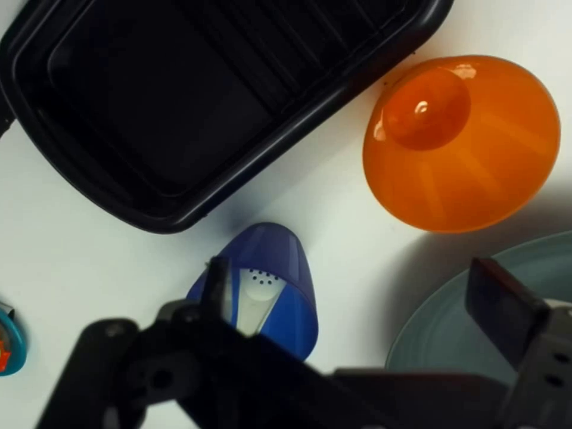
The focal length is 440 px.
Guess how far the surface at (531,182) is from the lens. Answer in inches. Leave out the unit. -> 8.8
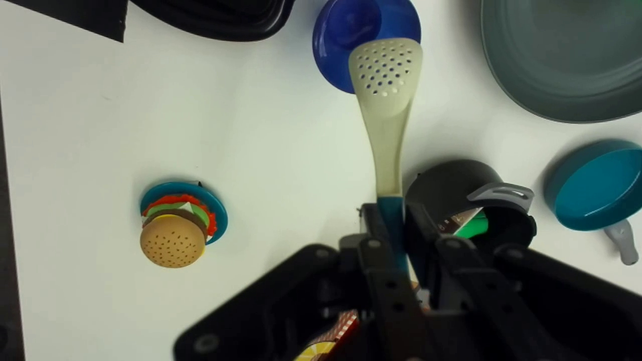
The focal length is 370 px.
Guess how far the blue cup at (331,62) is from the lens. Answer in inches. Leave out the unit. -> 11.3
